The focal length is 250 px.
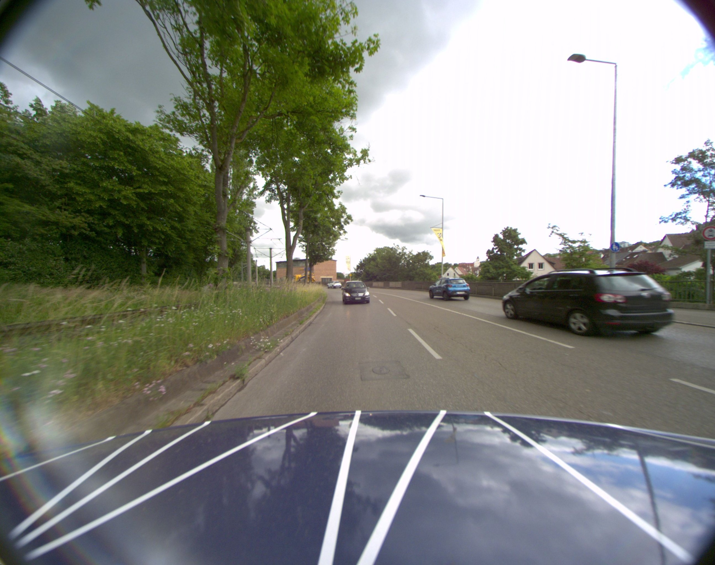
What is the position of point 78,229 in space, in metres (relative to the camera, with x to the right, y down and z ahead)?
(-17.27, -3.44, 15.48)

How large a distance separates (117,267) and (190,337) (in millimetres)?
21872

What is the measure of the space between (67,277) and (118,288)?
3451mm

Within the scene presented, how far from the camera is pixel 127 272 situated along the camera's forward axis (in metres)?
20.3

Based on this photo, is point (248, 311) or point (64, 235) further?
point (64, 235)

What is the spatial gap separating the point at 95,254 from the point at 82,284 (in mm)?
2115

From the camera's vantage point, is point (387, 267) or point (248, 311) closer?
point (248, 311)

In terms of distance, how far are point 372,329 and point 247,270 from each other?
1914cm

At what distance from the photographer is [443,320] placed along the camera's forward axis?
9572 mm

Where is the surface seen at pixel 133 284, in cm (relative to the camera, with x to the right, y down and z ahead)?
(-1860, -10, 2074)

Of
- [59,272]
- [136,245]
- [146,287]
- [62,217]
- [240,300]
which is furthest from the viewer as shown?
[136,245]

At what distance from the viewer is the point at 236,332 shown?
500 cm

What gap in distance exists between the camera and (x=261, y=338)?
5.93 metres

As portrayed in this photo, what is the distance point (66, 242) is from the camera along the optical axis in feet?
51.8

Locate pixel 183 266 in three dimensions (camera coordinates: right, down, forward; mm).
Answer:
(-19617, -2125, 28090)

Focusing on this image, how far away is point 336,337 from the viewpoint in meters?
7.51

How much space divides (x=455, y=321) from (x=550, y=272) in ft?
172

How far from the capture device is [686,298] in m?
4.39

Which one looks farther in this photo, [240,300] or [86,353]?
[240,300]

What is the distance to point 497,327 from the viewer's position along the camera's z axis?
7.94 metres

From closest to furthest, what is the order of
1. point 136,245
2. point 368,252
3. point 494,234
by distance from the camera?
1. point 136,245
2. point 494,234
3. point 368,252

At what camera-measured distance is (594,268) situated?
61.1 ft

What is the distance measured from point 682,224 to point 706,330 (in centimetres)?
1514
